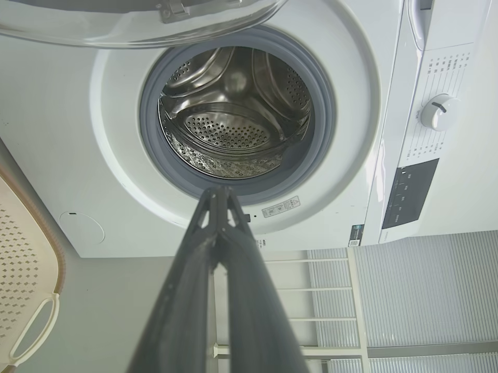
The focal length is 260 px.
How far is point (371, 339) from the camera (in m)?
1.701
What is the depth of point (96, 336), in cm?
74.4
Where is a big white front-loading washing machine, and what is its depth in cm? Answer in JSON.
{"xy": [375, 55], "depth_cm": 36.3}
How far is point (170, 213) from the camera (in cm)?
57.1
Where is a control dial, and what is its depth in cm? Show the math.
Position in the image: (440, 110)
Opposite edges: (434, 129), (447, 95)
Apparent span = √((447 − 434)² + (129 − 95)²) = 36 px
True span ≈ 5.6 cm
Depth = focal length × true span / apparent span = 260 × 5.6 / 36 = 40.4 cm
